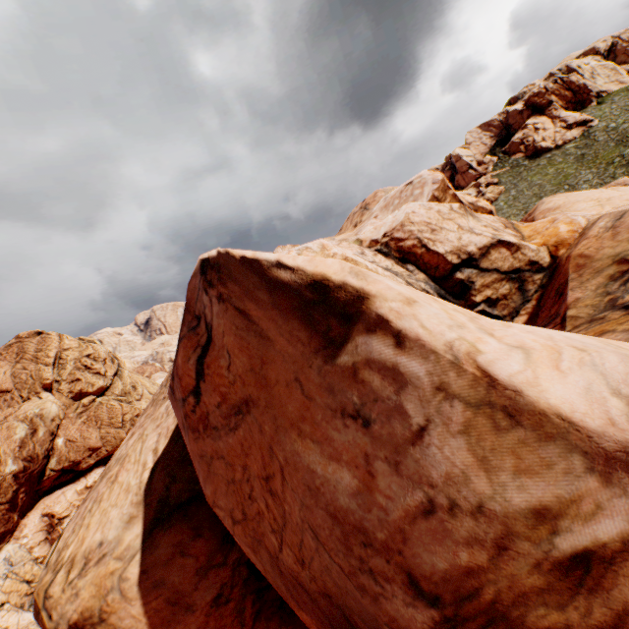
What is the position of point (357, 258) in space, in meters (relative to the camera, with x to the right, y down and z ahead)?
(1.80, -2.34, 13.26)

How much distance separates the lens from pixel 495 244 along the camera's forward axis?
15.7m

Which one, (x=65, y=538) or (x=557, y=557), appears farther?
(x=65, y=538)

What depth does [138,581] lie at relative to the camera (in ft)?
29.1

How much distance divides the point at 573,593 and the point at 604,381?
2.21 metres

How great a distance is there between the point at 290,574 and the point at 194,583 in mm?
4506

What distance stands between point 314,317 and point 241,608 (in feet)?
32.2

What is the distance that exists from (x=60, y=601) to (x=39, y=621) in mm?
1143

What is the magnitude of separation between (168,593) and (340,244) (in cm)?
1556

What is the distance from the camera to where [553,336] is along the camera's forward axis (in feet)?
14.2

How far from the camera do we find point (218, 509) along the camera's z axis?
775cm

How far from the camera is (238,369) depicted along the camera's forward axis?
235 inches

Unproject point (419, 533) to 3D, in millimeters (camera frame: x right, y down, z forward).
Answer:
(1276, 2666, 3834)

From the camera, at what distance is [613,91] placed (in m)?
65.4

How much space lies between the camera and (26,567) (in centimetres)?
4006

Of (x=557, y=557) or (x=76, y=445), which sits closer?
(x=557, y=557)

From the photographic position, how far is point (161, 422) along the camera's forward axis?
1258cm

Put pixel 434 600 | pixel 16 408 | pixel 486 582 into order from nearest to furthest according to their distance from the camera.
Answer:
pixel 486 582
pixel 434 600
pixel 16 408

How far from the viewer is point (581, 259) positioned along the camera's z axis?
12922 mm

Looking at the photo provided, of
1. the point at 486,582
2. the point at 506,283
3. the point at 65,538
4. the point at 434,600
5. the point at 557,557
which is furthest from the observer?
the point at 506,283

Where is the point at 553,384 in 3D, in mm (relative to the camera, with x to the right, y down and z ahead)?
(2604, 765, 3422)

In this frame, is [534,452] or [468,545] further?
[468,545]

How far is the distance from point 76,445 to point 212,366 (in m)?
58.0
